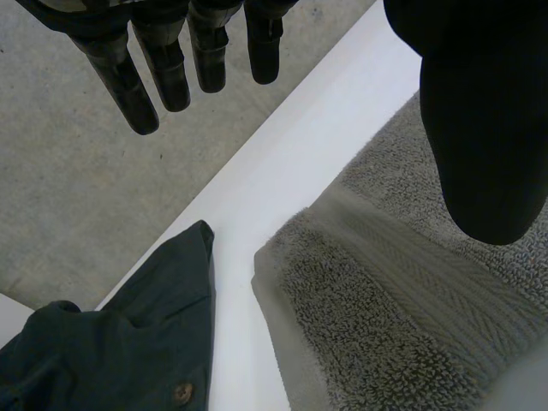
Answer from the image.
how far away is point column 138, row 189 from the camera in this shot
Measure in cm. 62.8 centimetres
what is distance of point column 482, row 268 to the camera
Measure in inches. 6.7 inches
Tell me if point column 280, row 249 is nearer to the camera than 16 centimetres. No
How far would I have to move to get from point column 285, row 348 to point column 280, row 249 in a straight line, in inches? 3.8 inches
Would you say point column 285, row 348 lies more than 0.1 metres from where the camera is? Yes
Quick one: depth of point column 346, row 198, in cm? 27.8 centimetres
